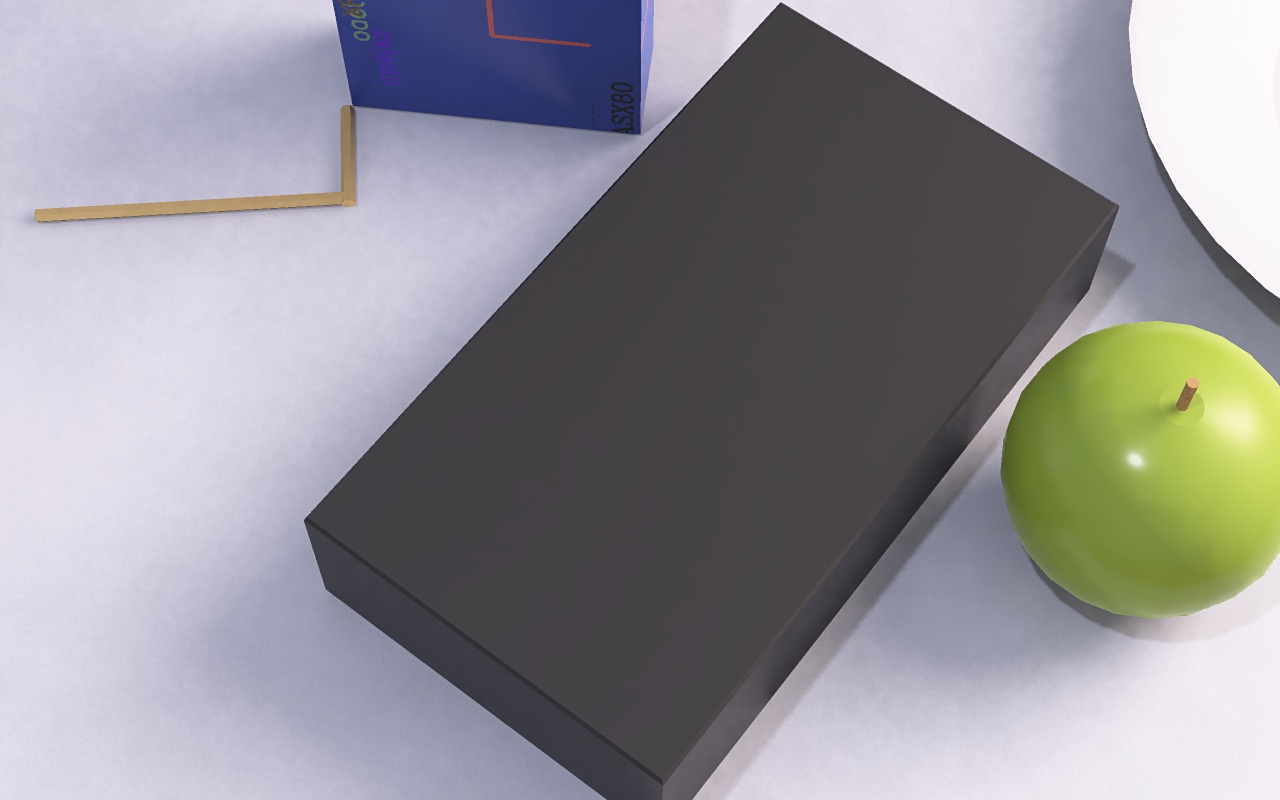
<question>What distance separates the box @ (711, 409) from the camera?</question>
<answer>Close to 47.5 cm.</answer>
<question>Which of these two is further from the camera: the surface at (1071, 396), the hex key @ (230, 203)?</question>
<answer>I think the hex key @ (230, 203).</answer>
<question>How far into the scene is the surface at (1001, 633), counting from the camera?</question>
<answer>It's 49.3 cm away.</answer>
<question>Who is nearer to the camera, the surface at (768, 453) or the surface at (669, 93)?</question>
<answer>That would be the surface at (768, 453).</answer>
<question>How far away does the surface at (1109, 792) sit from the point where this was shot?</question>
<answer>Looks like 47.6 cm.</answer>
<question>Quick check: how far is the box @ (711, 409) from the hex key @ (230, 203)?</question>
<answer>Straight line: 14.4 cm.</answer>
<question>the depth at the surface at (423, 302)?</question>
<answer>Roughly 53.3 cm from the viewpoint.</answer>
<question>Please report the distance between the lens and the surface at (863, 88).</question>
<answer>Looks like 51.4 cm.</answer>
